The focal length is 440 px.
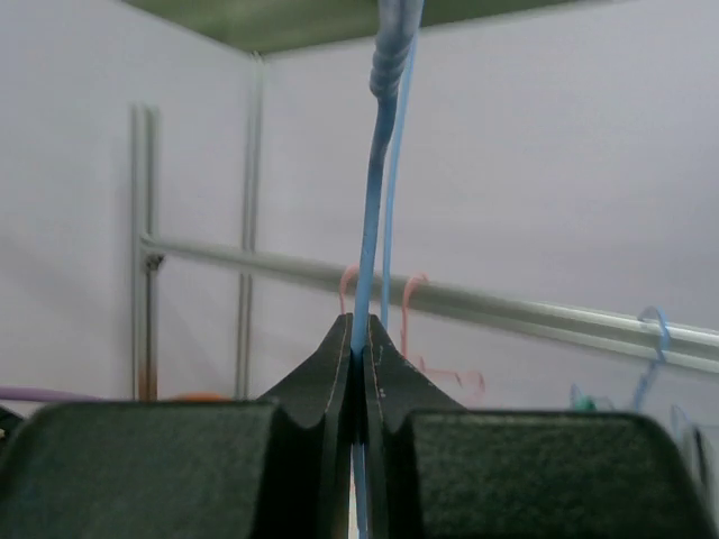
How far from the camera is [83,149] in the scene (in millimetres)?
774

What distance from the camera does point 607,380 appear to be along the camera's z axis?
686mm

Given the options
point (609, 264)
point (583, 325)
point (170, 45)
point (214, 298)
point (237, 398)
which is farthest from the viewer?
point (237, 398)

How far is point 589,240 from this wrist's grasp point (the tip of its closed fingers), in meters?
0.62

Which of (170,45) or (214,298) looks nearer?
(170,45)

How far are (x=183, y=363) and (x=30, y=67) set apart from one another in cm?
65.5

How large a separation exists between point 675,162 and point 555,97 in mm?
192

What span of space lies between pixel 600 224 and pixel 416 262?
1.044 feet

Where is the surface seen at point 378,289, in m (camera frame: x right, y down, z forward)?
(0.020, 0.016, 0.494)

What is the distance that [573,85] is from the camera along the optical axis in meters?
0.65

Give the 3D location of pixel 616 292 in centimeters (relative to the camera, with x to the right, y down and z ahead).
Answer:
(37.9, 2.6, 64.5)

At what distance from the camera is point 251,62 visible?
1.02 meters

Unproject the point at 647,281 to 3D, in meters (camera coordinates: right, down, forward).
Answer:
(0.411, 0.009, 0.621)

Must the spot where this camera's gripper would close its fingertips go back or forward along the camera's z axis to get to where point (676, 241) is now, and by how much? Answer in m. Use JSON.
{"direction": "forward", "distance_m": 0.448}

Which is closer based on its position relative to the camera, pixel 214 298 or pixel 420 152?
pixel 420 152

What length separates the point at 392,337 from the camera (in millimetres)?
905

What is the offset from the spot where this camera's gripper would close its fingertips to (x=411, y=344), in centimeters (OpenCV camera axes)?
(10.4, 12.1, 73.0)

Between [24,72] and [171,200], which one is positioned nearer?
[24,72]

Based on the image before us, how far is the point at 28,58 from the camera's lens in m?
0.69

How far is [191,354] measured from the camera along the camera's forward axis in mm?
1062

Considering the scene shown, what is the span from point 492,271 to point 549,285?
96 millimetres

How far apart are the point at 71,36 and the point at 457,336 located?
33.51 inches

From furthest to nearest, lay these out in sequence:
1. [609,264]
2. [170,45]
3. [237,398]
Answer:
[237,398] → [170,45] → [609,264]

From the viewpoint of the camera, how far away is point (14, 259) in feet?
2.38

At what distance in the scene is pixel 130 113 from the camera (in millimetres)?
827

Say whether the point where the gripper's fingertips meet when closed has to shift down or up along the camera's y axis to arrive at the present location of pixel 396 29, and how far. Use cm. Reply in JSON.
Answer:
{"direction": "up", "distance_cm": 6.8}

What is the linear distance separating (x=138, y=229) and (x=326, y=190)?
381mm
